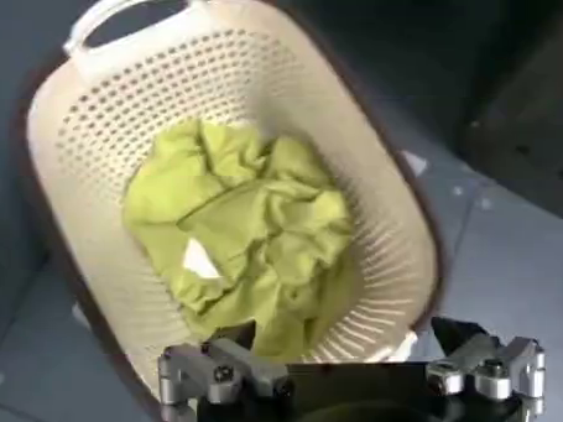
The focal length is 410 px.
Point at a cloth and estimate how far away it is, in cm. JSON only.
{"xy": [249, 241], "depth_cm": 51.4}
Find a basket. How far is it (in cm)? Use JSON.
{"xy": [83, 149], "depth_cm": 45.1}
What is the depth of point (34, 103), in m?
0.37
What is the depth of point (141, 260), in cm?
49.3
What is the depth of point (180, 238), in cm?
50.1
